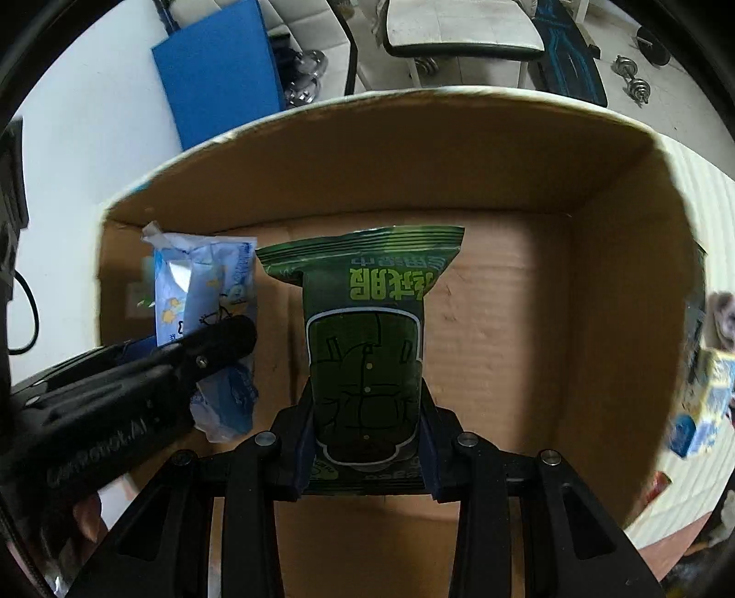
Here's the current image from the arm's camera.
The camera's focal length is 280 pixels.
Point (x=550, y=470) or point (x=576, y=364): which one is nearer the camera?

Point (x=550, y=470).

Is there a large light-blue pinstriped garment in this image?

No.

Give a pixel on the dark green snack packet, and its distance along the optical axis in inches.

(x=365, y=350), 3 inches

